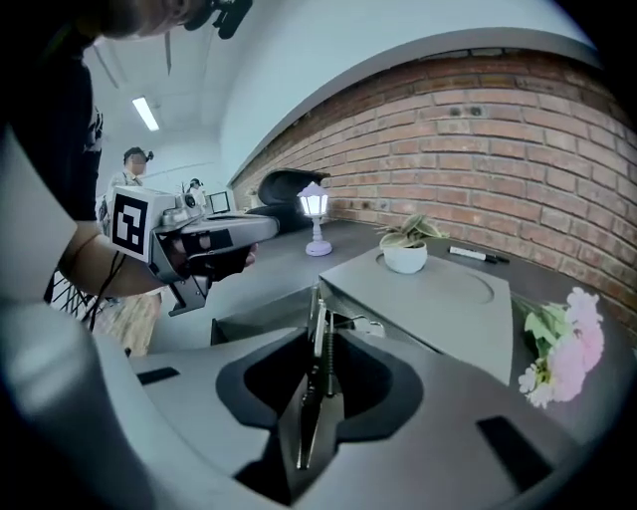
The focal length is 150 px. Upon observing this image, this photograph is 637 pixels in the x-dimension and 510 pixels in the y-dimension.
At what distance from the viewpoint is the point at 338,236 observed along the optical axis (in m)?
0.563

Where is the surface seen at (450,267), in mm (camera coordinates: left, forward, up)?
(-199, 189, -19)

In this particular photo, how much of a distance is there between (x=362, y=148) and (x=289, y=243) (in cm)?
54.1

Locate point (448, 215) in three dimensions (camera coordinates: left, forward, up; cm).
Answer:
(-44.2, 42.2, 13.7)

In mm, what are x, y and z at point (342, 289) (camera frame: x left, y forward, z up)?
(-28, 186, -43)

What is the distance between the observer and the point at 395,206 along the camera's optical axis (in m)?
0.573

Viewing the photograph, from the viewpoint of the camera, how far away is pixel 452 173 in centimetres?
36.6

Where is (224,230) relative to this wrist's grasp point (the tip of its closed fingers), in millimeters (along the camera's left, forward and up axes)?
(91, 31, 78)

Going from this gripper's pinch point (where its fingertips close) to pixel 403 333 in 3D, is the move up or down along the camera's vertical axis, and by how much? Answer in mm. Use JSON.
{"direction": "down", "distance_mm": 18}

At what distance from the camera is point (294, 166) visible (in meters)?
1.049

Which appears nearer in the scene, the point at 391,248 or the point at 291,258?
the point at 391,248

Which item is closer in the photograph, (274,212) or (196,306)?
(196,306)

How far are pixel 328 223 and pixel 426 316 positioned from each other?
2.313 feet

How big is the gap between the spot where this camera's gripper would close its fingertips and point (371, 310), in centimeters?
7.4

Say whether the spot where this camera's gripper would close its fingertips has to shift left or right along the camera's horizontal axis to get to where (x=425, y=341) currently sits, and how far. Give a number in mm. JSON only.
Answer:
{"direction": "right", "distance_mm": 95}

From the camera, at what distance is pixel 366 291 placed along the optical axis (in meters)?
0.175

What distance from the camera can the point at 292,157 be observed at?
1.028 metres

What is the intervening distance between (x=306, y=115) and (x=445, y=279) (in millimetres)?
1133

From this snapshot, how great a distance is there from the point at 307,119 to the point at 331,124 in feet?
0.824

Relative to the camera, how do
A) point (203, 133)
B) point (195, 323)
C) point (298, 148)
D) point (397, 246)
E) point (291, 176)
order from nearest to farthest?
point (397, 246) → point (195, 323) → point (291, 176) → point (298, 148) → point (203, 133)

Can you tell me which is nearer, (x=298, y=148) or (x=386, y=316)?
(x=386, y=316)

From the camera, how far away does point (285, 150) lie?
107.1cm

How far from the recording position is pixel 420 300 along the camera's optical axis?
0.145m

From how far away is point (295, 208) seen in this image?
2.072 ft

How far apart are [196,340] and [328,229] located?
1.982ft

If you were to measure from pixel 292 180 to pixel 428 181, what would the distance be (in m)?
0.505

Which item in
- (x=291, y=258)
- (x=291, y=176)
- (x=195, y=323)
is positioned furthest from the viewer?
(x=291, y=176)
